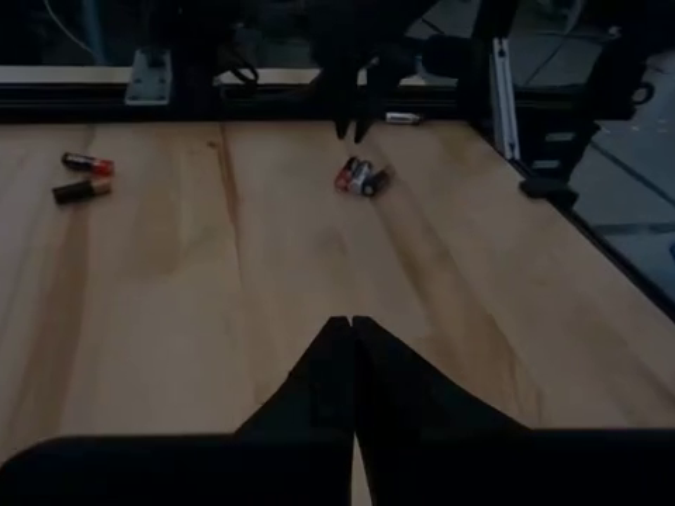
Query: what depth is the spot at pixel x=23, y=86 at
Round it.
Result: 53 centimeters.
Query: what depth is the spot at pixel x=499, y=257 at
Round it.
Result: 41 centimeters.
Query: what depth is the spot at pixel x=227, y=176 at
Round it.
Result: 46 centimeters.
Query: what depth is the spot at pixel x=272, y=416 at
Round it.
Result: 6 centimeters.
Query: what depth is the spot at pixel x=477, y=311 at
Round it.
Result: 36 centimeters.
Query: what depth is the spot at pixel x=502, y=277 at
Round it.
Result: 39 centimeters.
